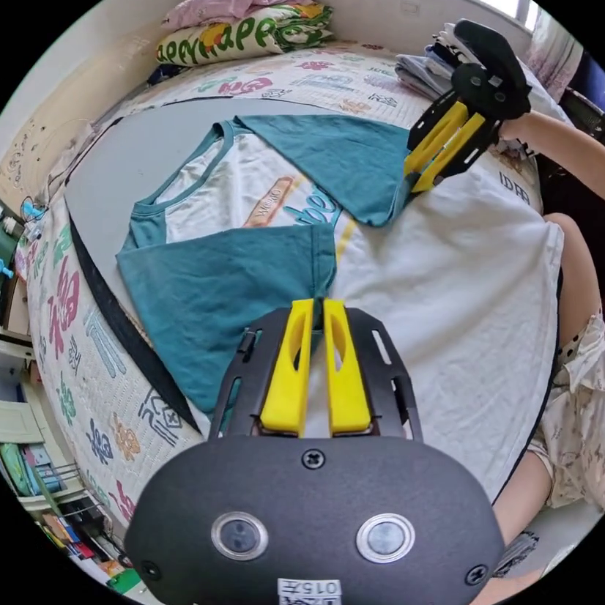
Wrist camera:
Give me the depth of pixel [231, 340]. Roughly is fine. The depth of pixel [231, 340] is 203 millimetres.
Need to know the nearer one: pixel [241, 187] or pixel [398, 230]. Looking at pixel [241, 187] and pixel [398, 230], what sits nearer the lens is pixel [398, 230].
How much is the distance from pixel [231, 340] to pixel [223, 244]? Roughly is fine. A straight line from pixel [231, 340] to pixel [223, 244] would be 100 millimetres long.
